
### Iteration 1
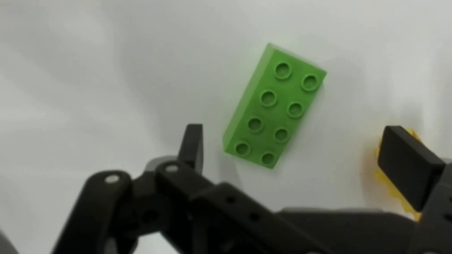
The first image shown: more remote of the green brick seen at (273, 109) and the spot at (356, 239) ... green brick seen at (273, 109)

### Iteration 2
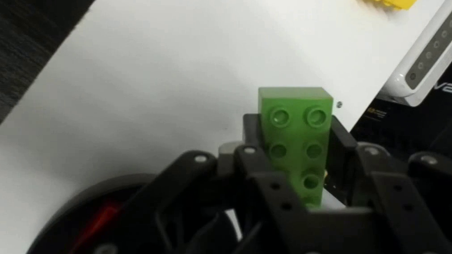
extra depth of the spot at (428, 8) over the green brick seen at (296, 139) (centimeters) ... 23.4
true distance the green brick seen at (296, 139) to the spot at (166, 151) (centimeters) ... 18.3
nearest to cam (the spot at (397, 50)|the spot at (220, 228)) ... spot at (220, 228)
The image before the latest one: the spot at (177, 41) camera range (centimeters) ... 18.0

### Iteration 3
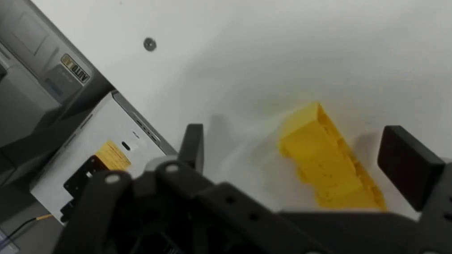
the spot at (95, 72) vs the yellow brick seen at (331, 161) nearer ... yellow brick seen at (331, 161)
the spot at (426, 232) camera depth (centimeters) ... 7.7
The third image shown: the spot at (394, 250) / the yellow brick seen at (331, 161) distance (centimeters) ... 7.8
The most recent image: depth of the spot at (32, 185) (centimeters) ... 88.9
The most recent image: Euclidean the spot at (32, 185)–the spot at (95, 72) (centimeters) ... 34.8
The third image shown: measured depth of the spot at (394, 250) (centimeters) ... 8.1
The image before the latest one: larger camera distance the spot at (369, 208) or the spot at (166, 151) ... spot at (166, 151)
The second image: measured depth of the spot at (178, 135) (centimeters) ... 31.0
